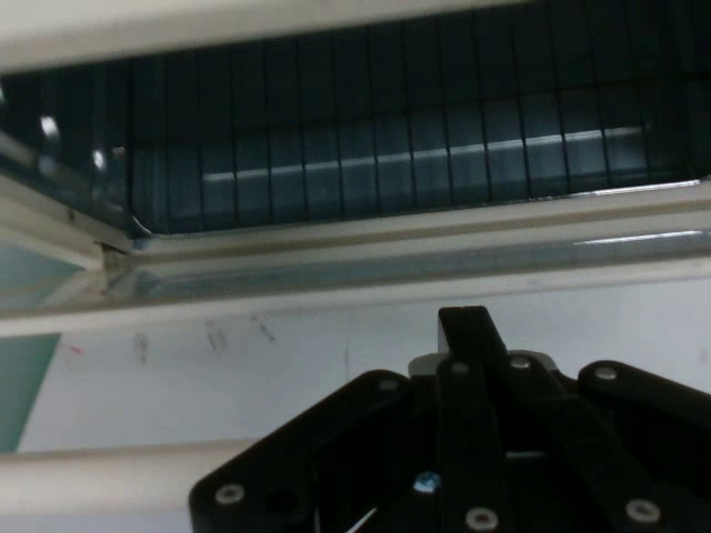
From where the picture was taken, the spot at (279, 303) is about 13 inches away.
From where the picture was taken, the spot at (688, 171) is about 17 inches away.
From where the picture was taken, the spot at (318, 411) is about 5 inches away.
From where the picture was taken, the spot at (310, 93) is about 18 inches away.
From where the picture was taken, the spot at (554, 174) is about 17 inches away.
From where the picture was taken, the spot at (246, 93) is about 19 inches away.
